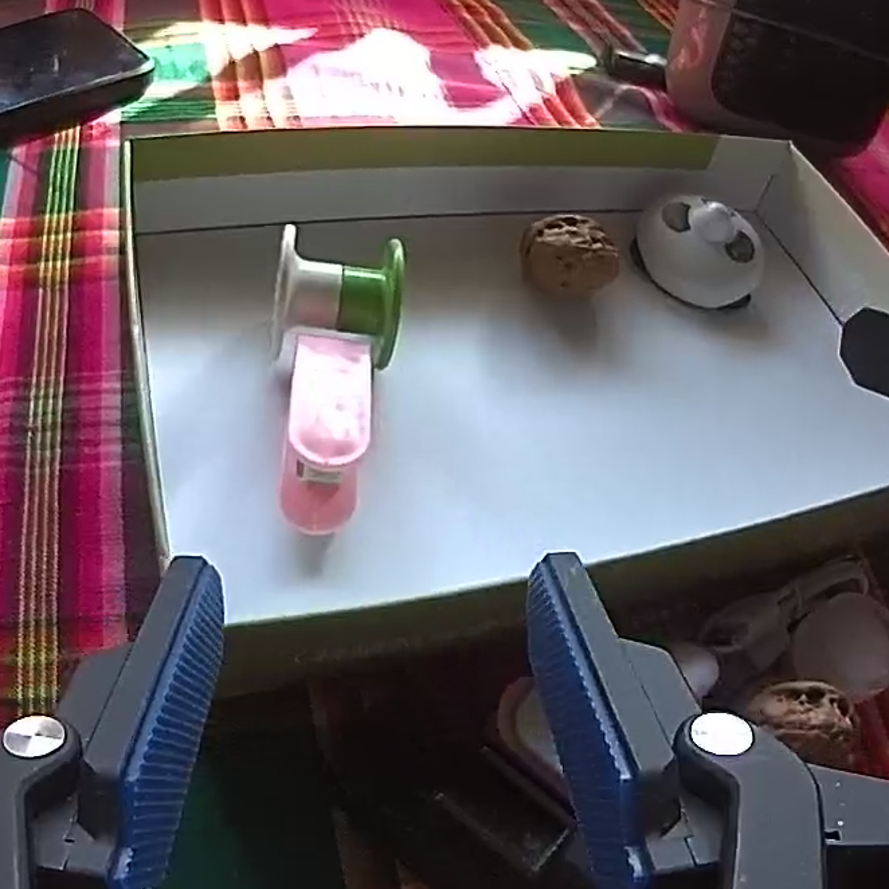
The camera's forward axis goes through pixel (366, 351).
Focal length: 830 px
**Roughly where is the walnut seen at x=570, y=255 relative to the camera, in inches? Use x right, y down, z forward for the axes and give x, y, z.**
[2.2, -1.2, 9.1]

**pos of the spool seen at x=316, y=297 relative to cam, x right, y down, z forward, in inches**
[-0.5, -0.6, 7.8]

**What would the coordinates of the black phone be in the camera's reference frame (x right, y down, z forward), in inches?**
[-4.8, -4.3, 11.0]

